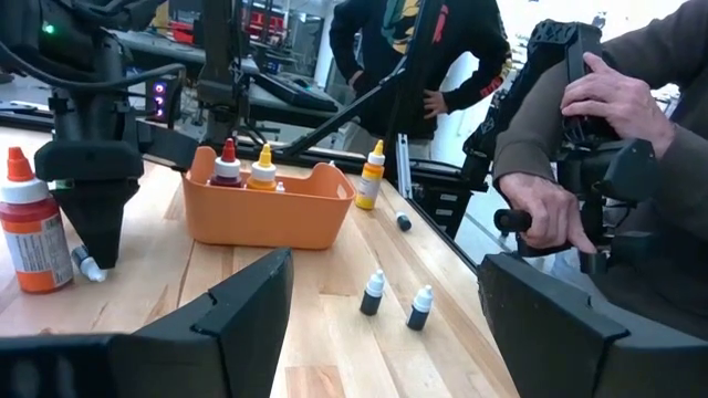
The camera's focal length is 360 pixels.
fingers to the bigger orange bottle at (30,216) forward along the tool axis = 0.162 meters
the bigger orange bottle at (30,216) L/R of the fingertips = left
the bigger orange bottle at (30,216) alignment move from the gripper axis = 0.270 meters to the left, 0.051 meters down
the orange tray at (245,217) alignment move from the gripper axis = 0.142 meters to the left, 0.104 meters down
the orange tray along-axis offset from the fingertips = 0.289 meters
